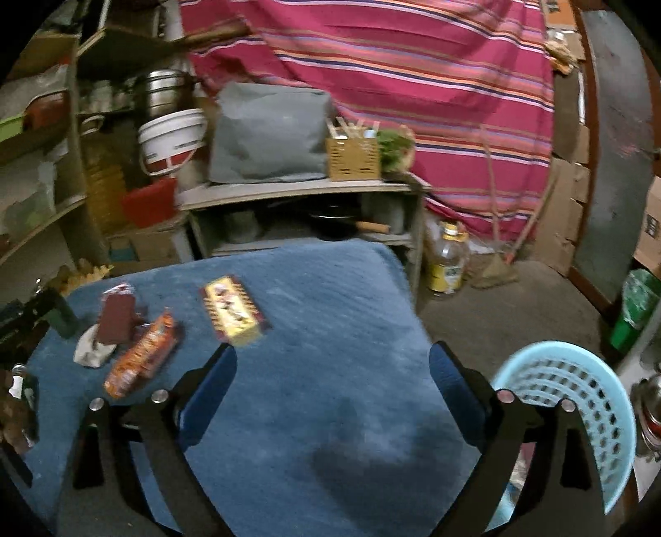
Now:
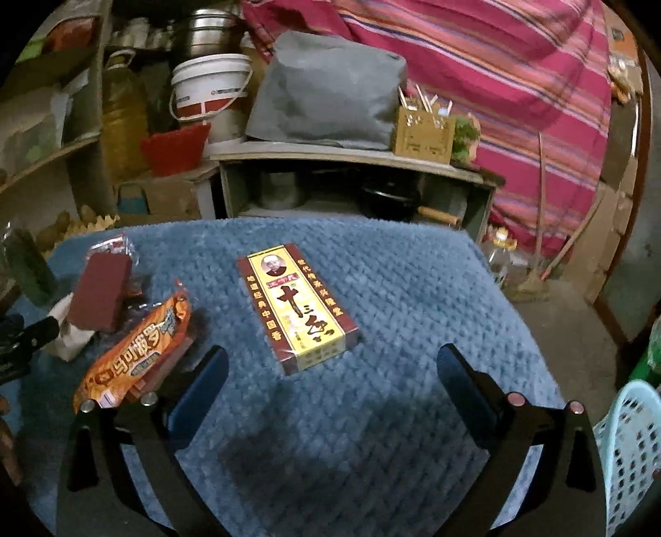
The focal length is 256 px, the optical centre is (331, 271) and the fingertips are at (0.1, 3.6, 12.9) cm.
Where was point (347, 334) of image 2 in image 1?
[260, 323]
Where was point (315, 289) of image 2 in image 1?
[242, 300]
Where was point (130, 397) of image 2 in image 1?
[142, 374]
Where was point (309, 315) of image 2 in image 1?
[237, 315]
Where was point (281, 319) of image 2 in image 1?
[222, 319]
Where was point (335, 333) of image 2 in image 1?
[252, 323]
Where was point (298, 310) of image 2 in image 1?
[232, 313]
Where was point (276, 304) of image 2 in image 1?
[220, 311]
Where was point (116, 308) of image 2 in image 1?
[128, 328]
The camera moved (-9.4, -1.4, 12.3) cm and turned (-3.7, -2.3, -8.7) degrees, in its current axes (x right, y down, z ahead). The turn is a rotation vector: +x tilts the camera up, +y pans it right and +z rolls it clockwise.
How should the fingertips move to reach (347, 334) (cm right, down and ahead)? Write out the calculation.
Same point in image 1: (260, 323)
Lens distortion: too large to triangulate
Depth by eye: about 17.2 cm
Right of the camera = (x - centre x) * depth / focal length = (347 - 331) * 17.2 / 256 = 1.1 cm
Down from the camera = (y - centre y) * depth / focal length = (334 - 271) * 17.2 / 256 = 4.2 cm
Offset = (right, down, depth) - fingertips = (1.1, 4.2, 17.2) - (0.1, 3.6, 12.9) = (1.0, 0.6, 4.3) cm
Is that point where the fingertips would close? no
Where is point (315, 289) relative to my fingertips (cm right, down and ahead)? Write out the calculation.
Same point in image 1: (242, 300)
Lens distortion: too large to triangulate
Depth by eye: about 20.3 cm
Right of the camera = (x - centre x) * depth / focal length = (315 - 331) * 20.3 / 256 = -1.3 cm
Down from the camera = (y - centre y) * depth / focal length = (289 - 271) * 20.3 / 256 = 1.4 cm
Offset = (right, down, depth) - fingertips = (-1.3, 1.4, 20.3) - (0.1, 3.6, 12.9) = (-1.4, -2.2, 7.4) cm
Is that point where the fingertips would close? no
